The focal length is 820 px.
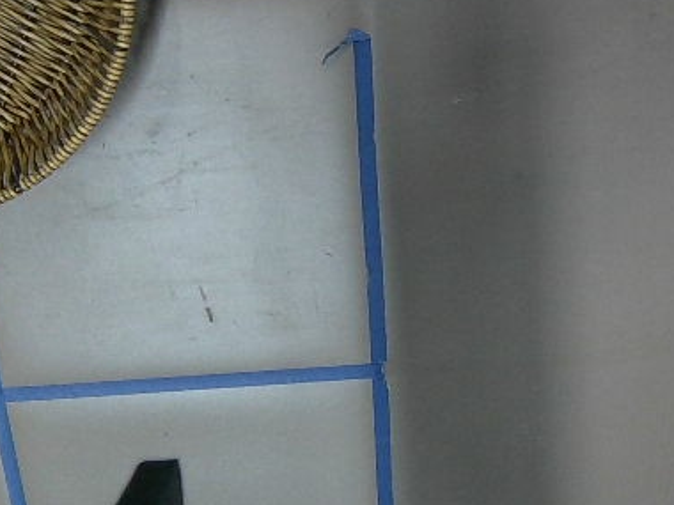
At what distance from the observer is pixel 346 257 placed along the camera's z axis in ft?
1.590

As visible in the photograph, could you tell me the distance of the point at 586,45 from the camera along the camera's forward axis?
448 mm

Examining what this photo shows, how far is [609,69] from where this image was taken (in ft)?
1.482

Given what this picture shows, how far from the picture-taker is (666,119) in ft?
1.512

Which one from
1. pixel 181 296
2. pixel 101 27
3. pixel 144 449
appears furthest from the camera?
pixel 144 449

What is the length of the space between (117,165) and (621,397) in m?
0.337

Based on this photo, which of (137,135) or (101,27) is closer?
(101,27)

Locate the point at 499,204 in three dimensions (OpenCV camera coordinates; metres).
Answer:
(0.095, -0.028, 0.476)

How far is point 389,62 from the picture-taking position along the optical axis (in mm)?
450

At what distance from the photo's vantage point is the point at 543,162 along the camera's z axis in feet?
1.535

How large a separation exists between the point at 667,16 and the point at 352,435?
31.0 centimetres

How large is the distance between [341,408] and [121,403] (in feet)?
0.445

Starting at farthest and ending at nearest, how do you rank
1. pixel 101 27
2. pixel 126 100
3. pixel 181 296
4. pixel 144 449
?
1. pixel 144 449
2. pixel 181 296
3. pixel 126 100
4. pixel 101 27

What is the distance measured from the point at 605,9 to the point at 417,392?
251 mm

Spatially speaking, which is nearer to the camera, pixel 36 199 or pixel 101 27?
pixel 101 27

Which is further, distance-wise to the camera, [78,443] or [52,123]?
[78,443]

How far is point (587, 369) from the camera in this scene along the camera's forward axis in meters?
0.509

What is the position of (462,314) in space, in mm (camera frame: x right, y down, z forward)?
(76, 37, 497)

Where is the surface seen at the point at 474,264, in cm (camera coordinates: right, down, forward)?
(8.2, 0.7, 48.7)

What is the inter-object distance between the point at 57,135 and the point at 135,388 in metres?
0.167

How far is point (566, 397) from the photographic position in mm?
515

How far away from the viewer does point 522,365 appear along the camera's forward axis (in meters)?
0.508

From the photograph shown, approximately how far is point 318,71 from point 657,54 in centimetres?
18.9
